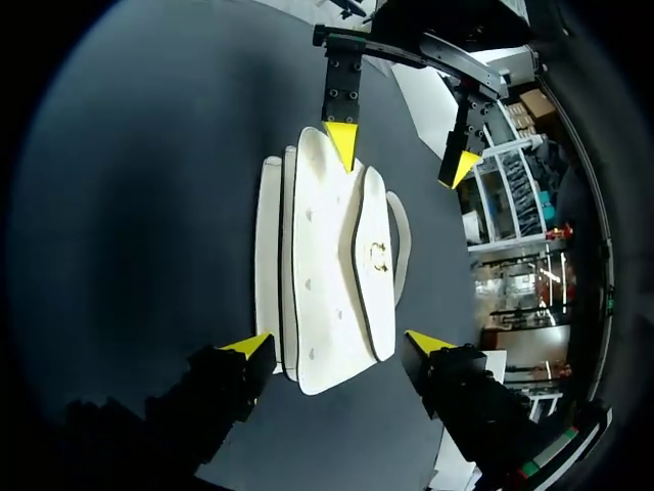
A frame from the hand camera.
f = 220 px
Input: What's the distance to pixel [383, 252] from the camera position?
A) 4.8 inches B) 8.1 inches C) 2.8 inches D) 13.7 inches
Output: B) 8.1 inches
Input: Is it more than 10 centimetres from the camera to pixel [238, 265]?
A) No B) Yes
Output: B) Yes
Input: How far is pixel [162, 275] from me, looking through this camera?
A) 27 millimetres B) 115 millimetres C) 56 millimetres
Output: B) 115 millimetres
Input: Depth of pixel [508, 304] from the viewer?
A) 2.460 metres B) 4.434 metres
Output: A) 2.460 metres
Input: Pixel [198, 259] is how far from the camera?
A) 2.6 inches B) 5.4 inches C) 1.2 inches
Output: B) 5.4 inches
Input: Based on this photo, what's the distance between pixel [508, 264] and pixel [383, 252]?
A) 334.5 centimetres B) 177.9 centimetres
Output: A) 334.5 centimetres
